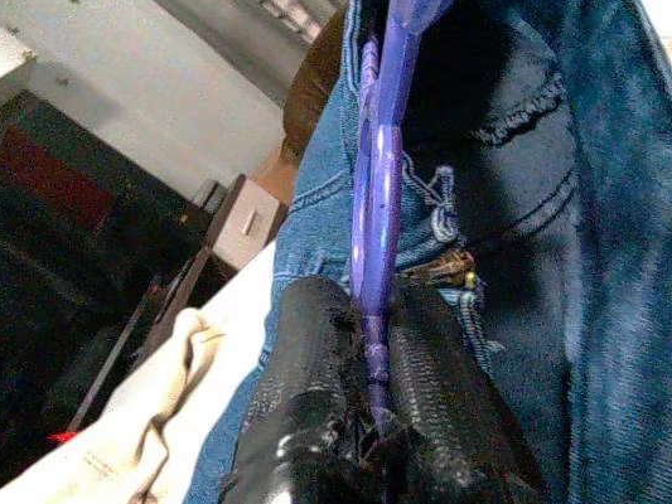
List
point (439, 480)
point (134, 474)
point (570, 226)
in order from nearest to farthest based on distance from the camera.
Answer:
point (439, 480) < point (570, 226) < point (134, 474)

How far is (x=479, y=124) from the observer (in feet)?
0.606

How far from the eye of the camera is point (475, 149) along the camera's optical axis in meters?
0.184

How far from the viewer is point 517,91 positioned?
0.180 meters

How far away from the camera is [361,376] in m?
0.068

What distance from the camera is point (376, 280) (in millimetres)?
81

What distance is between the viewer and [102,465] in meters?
0.534

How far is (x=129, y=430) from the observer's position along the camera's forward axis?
551 mm

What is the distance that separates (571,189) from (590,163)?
0.033 feet

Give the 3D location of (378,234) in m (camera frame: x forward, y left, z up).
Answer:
(0.082, -0.007, 0.003)

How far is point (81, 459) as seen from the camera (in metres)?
0.540

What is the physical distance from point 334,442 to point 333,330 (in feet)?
0.058

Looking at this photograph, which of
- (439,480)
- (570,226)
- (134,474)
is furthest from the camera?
(134,474)

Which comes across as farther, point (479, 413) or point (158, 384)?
point (158, 384)

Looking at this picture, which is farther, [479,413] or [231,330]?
[231,330]

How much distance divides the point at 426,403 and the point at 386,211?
1.24 inches

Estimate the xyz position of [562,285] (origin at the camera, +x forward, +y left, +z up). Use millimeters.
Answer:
(163, -72, -11)

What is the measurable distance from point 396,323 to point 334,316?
1.0 centimetres

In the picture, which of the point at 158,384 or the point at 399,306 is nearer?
the point at 399,306

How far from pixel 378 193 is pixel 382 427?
0.037 meters

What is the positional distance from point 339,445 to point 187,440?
49.0 cm

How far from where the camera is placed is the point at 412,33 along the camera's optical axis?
8.3 centimetres

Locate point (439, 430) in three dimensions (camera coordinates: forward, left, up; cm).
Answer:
(6.1, -1.2, -2.1)
